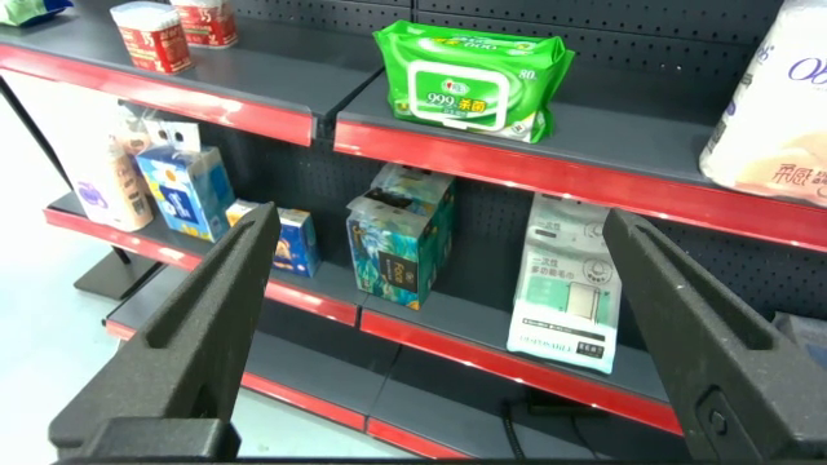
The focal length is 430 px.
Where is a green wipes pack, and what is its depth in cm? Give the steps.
Pixel: (472, 78)
Opposite edges: (385, 73), (555, 91)
Span in the image = √((555 - 385)² + (91 - 73)²) = 171 px
Physical span ≈ 18.9 cm
Distance = focal length × physical span / span in the image = 430 × 18.9 / 171 = 47.5 cm
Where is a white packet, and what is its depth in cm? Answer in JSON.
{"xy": [569, 284], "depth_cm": 73.4}
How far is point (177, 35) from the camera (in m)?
0.591
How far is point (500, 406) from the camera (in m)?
1.016
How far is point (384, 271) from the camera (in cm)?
74.9
